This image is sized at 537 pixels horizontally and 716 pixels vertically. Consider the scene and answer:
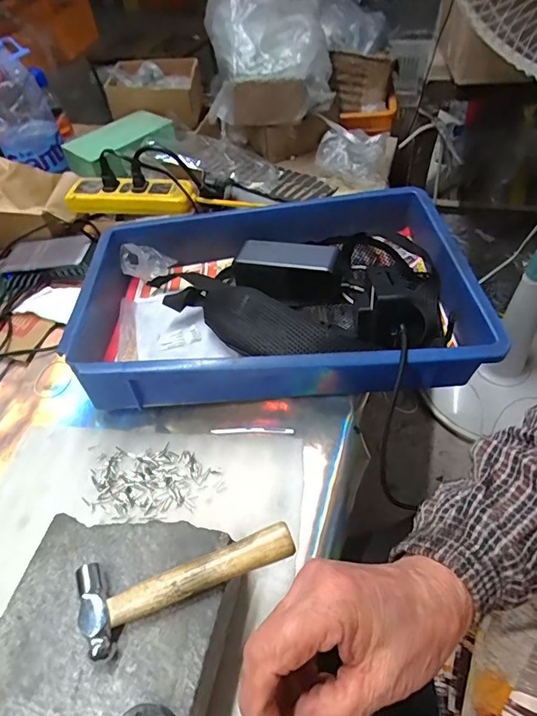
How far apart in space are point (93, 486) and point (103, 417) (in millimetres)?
80

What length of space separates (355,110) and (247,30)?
36.6 cm

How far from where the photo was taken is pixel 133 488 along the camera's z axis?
437 mm

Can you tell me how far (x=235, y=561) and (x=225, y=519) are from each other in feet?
0.303

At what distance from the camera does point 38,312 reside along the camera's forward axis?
59.4 centimetres

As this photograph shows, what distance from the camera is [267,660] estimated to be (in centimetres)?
19.3

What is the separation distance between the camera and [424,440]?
1049mm

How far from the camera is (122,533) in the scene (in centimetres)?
35.4

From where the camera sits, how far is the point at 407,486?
103.4cm

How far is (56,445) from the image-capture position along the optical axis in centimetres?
47.4

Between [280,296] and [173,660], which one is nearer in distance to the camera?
[173,660]

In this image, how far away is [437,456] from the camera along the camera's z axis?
100.9cm

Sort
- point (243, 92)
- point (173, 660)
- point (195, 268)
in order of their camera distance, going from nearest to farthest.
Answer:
1. point (173, 660)
2. point (195, 268)
3. point (243, 92)

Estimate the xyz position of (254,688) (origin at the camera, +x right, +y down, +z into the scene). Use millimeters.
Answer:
(-6, 140, 192)

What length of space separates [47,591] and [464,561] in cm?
28.8

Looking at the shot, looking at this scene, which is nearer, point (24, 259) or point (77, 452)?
point (77, 452)

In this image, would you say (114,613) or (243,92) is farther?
(243,92)

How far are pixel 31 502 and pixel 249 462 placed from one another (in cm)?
21.2

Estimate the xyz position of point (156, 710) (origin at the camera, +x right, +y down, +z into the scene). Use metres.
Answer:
(-0.066, 0.207, 0.265)

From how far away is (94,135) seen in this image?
730 millimetres

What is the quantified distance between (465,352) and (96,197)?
520 mm

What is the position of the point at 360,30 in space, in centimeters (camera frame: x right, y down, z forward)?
(22.7, -80.8, 111.6)

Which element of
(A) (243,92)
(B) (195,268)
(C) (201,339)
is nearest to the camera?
(C) (201,339)
